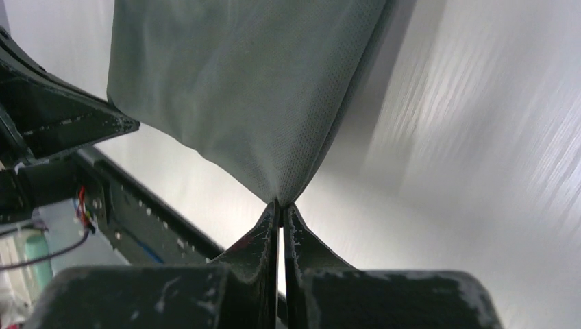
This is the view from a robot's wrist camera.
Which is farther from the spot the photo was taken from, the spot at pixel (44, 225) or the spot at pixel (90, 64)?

The spot at pixel (44, 225)

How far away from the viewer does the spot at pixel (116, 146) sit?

35.8 cm

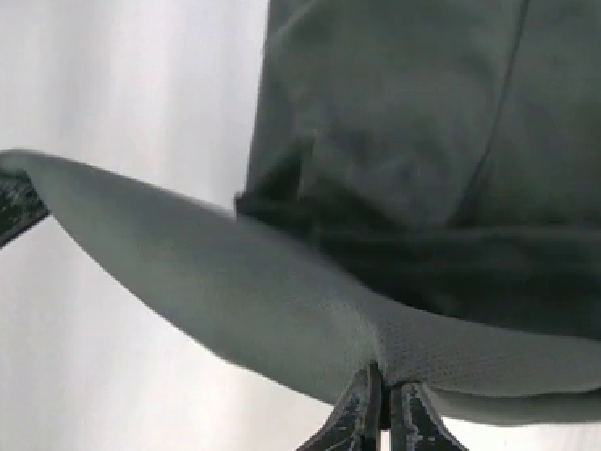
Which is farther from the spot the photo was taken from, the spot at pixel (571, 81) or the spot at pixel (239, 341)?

The spot at pixel (571, 81)

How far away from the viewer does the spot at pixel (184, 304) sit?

20.7 cm

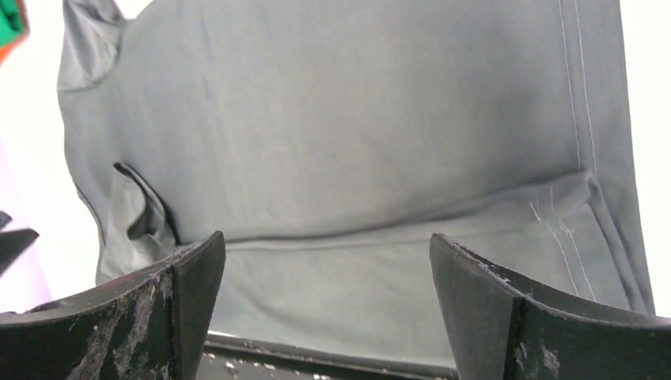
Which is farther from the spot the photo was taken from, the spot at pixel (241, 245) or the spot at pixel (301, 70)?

The spot at pixel (241, 245)

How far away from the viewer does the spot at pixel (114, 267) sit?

46.7 cm

